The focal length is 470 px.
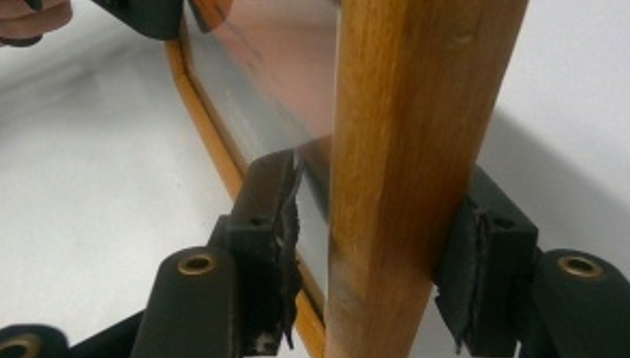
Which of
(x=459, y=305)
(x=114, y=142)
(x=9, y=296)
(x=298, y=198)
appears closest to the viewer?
(x=459, y=305)

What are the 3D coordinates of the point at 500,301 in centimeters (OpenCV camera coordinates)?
(2.9, 1.9, 7.3)

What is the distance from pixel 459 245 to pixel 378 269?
14 mm

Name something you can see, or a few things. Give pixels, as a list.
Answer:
- clear pane [262, 50]

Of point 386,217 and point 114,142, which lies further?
point 114,142

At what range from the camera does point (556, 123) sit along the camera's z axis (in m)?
0.180

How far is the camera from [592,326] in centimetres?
5.6

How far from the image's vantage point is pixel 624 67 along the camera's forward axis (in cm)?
18.6

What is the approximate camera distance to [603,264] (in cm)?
6.7

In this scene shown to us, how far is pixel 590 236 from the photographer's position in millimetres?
152

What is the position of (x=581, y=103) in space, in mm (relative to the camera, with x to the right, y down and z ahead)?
(105, -30, 182)

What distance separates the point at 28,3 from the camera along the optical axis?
0.196 m

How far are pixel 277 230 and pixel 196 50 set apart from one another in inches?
5.27

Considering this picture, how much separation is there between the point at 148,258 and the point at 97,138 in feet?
0.313

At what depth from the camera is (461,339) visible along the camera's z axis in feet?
0.259

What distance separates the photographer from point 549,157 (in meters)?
0.172

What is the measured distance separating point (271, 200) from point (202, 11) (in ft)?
0.364
